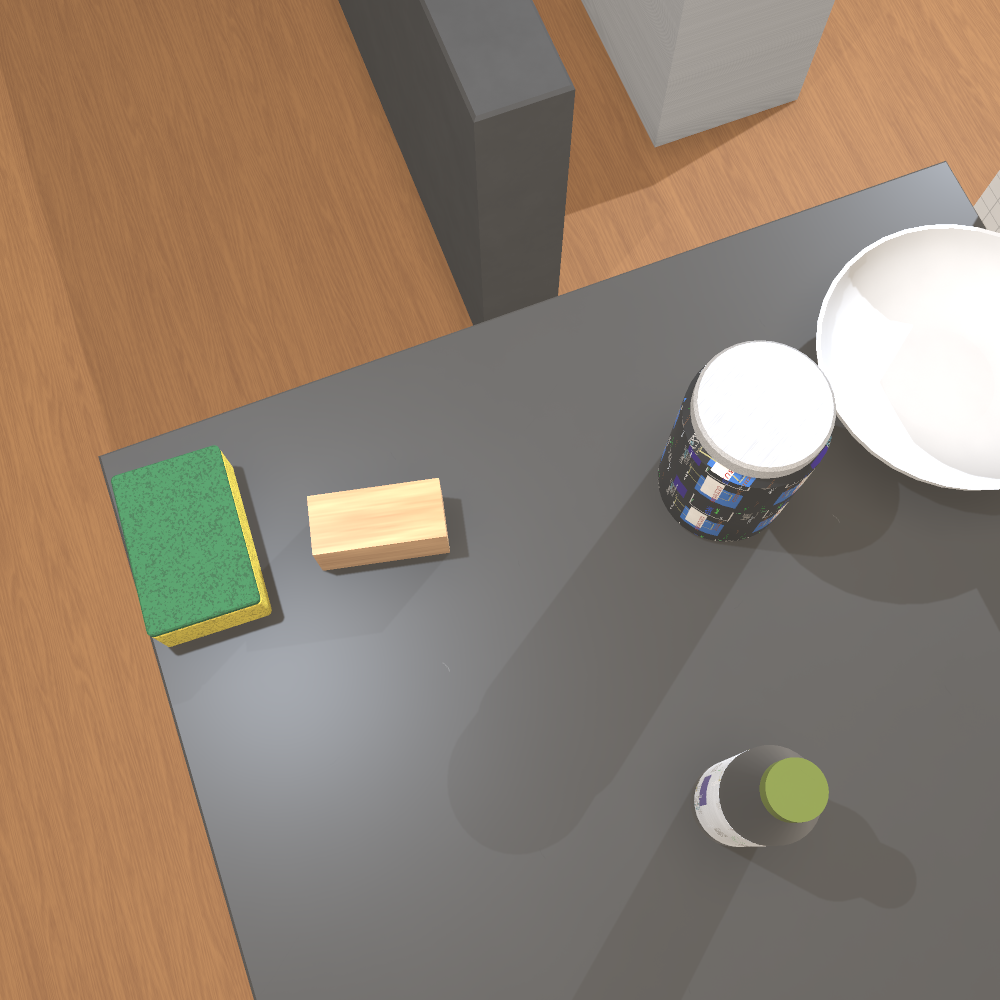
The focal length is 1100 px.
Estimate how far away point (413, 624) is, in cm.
71.2
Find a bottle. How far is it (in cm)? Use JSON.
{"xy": [759, 798], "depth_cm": 54.0}
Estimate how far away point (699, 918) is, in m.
0.656
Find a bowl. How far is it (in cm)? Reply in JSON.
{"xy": [920, 353], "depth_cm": 76.3}
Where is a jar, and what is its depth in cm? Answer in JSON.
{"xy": [745, 439], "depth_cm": 60.3}
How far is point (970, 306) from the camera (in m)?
0.769
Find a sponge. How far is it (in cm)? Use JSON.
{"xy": [190, 546], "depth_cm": 68.8}
